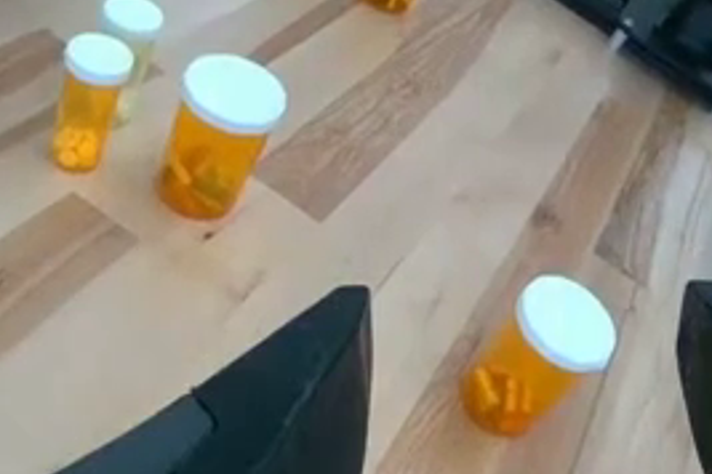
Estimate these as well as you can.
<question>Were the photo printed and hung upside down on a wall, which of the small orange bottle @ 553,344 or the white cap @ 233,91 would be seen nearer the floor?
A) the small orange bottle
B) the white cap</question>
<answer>B)</answer>
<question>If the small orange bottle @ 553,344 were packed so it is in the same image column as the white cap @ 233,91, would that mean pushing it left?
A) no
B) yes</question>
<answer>B)</answer>
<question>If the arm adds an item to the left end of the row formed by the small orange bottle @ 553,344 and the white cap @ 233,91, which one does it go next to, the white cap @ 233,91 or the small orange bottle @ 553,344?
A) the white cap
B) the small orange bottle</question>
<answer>A)</answer>
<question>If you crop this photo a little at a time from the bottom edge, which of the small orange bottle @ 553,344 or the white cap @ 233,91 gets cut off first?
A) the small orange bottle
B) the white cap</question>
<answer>A)</answer>
